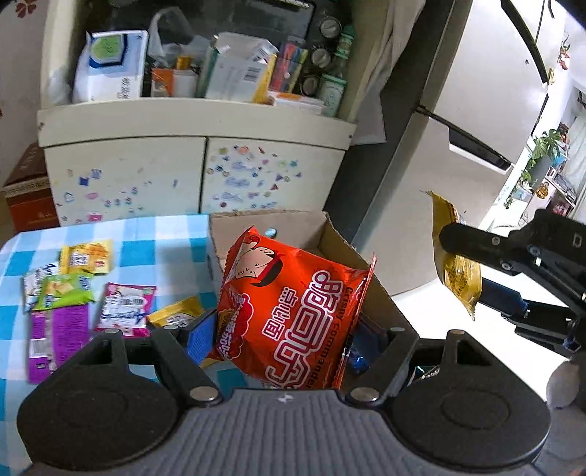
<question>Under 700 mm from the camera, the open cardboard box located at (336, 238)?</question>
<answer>yes</answer>
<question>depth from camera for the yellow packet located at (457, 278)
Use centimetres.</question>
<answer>13.5 cm</answer>
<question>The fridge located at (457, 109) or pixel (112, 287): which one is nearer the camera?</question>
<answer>pixel (112, 287)</answer>
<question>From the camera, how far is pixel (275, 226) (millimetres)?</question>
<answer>397 mm</answer>
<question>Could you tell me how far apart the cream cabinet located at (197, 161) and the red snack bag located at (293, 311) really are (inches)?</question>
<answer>13.9 in</answer>
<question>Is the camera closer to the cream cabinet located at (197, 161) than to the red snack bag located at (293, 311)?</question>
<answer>no</answer>
